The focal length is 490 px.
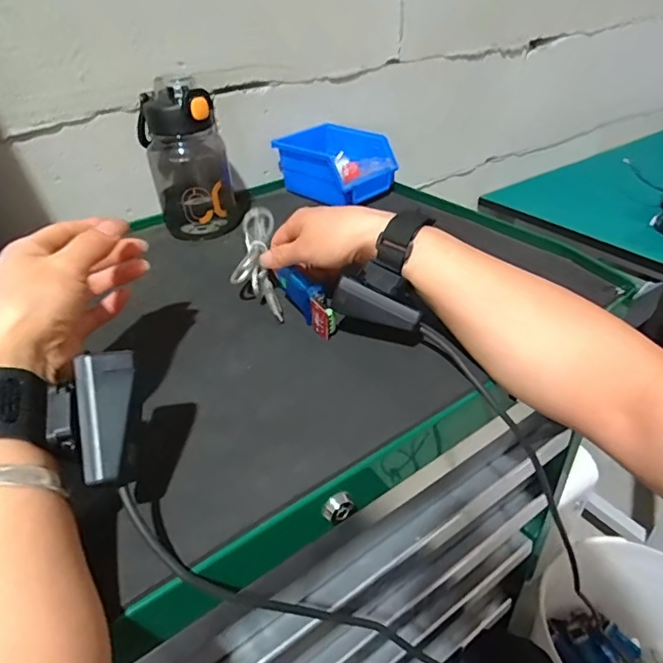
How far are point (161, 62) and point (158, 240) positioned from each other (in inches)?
8.10

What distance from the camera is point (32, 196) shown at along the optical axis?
1.823 feet

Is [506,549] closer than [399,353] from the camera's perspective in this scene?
No

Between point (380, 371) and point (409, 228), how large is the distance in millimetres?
116

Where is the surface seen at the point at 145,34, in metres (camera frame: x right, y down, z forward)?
(-0.211, -0.337, 0.554)

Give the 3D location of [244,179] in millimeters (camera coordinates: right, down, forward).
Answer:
(-123, -215, 694)

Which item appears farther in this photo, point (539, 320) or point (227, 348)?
point (227, 348)

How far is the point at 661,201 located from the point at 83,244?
976 millimetres

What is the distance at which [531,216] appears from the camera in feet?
2.95

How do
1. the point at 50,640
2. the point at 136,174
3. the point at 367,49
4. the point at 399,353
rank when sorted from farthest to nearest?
the point at 367,49
the point at 136,174
the point at 399,353
the point at 50,640

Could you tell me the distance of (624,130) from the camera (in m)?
1.32

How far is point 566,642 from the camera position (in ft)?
2.95

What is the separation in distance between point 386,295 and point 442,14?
96.4 centimetres

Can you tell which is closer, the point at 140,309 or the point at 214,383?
the point at 214,383

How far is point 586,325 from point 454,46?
100.7 centimetres

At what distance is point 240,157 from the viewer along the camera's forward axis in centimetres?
68.1

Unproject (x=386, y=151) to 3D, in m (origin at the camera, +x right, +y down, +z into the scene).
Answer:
(0.074, -0.240, 0.654)

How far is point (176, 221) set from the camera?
23.96 inches

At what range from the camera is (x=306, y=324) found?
1.410 feet

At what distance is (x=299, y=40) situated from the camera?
0.79 meters

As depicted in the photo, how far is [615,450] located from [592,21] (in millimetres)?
1132

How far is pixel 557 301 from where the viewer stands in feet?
1.15

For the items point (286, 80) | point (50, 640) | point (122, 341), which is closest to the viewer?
point (50, 640)
